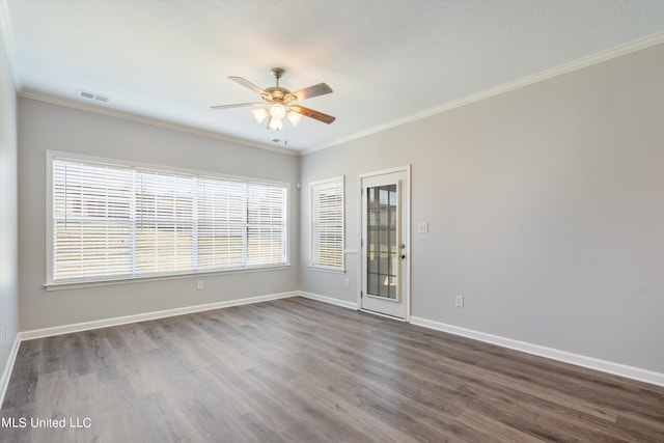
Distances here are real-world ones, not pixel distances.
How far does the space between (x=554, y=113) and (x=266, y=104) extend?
112 inches

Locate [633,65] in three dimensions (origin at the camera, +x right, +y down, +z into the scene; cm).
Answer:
(257, -133, 266)

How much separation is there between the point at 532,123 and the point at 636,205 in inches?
45.7

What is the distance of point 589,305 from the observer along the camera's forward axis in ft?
9.37

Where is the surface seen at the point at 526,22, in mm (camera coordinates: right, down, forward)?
(1463, -1498, 2342)

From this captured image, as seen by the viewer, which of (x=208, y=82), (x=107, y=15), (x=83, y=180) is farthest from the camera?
(x=83, y=180)

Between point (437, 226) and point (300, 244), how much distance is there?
116 inches

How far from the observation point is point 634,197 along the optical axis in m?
2.65

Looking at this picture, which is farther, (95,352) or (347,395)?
(95,352)

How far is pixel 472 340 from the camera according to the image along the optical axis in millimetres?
3559

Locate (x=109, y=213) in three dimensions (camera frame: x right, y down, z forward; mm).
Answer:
(-2918, -109, 4082)

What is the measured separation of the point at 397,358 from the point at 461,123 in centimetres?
279

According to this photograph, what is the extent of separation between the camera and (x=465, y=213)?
3734 mm

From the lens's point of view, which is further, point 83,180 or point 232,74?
point 83,180

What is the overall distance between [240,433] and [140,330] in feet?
8.79

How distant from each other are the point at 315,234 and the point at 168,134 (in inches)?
114

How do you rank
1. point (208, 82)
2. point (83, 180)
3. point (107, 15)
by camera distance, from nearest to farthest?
1. point (107, 15)
2. point (208, 82)
3. point (83, 180)

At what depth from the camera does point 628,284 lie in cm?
267

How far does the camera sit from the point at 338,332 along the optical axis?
12.7 feet

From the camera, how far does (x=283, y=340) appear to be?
3.58 meters

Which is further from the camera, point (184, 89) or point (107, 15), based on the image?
point (184, 89)

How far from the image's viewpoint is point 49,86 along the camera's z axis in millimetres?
3418

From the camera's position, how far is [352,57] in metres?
2.81
